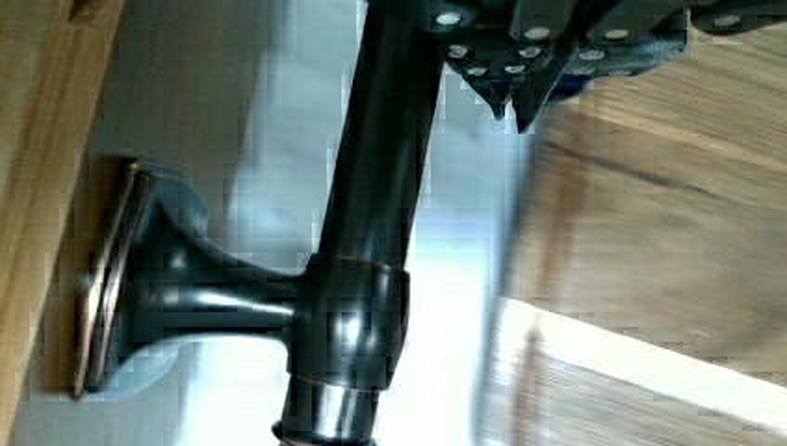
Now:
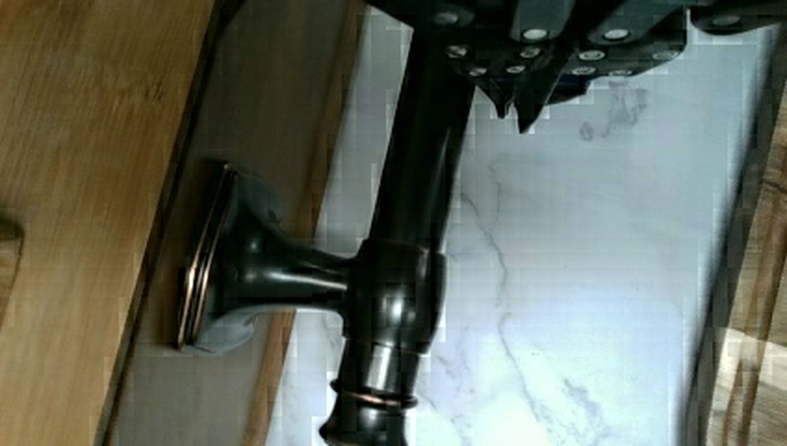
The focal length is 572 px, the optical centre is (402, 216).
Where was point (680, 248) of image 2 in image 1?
[477, 215]
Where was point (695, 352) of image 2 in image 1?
[487, 324]
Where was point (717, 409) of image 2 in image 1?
[498, 383]
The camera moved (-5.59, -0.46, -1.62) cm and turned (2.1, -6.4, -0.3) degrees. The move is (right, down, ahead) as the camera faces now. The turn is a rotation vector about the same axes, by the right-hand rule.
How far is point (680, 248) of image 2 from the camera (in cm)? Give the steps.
Same point in image 1: (477, 215)
Lens distortion: small
Without the rotation = (477, 215) rotated by (-2.1, 6.4, 0.3) degrees = (543, 237)
Parallax in x = 543 - 680 = -137 px
Pixels from centre = 543 - 402 = 141 px
Depth = (focal length · move right - pixels from centre · move ahead) / parallax = (572 · (-5.59) - 141 · (-1.62)) / (-137) = (-3197.48 - (-228.42)) / (-137) = -2969.06 / (-137) = 21.7 cm
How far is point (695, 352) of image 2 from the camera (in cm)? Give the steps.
Same point in image 1: (487, 324)
Lens distortion: small
Without the rotation = (487, 324) rotated by (-2.1, 6.4, 0.3) degrees = (554, 349)
Parallax in x = 554 - 695 = -141 px
Pixels from centre = 554 - 402 = 152 px
Depth = (focal length · move right - pixels from centre · move ahead) / parallax = (572 · (-5.59) - 152 · (-1.62)) / (-141) = (-3197.48 - (-246.24)) / (-141) = -2951.24 / (-141) = 20.9 cm
